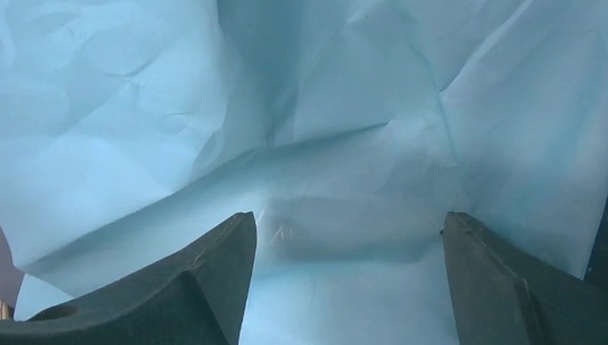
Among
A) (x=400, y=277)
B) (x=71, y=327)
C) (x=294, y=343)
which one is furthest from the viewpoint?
(x=294, y=343)

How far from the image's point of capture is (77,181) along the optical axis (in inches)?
7.84

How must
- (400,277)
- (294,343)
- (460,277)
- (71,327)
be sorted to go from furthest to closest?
(294,343) > (400,277) > (460,277) > (71,327)

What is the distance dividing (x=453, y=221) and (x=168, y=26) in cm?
11.2

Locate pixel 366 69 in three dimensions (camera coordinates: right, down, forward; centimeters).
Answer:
(1.9, -3.1, 14.6)

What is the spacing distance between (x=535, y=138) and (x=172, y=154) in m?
0.125

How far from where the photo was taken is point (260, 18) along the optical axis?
15.9 centimetres

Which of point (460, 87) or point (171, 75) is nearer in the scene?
point (460, 87)

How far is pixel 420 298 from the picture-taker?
16.1 cm

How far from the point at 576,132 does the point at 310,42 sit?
82 millimetres

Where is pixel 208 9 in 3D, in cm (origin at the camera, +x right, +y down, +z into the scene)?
(-3.1, -5.3, 16.2)

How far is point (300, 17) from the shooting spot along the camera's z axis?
152mm

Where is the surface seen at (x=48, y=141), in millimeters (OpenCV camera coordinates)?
(-96, -12, 195)

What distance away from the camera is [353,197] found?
160 mm

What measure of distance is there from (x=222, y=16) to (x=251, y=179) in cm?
5.7

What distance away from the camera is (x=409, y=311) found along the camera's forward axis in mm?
164

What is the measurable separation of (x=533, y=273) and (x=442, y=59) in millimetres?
69

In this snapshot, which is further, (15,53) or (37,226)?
(37,226)

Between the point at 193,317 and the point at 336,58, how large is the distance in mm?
88

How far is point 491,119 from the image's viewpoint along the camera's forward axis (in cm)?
13.3

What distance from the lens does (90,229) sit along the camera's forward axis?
0.206 metres

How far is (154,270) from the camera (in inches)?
3.99

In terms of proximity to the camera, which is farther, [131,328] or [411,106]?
[411,106]
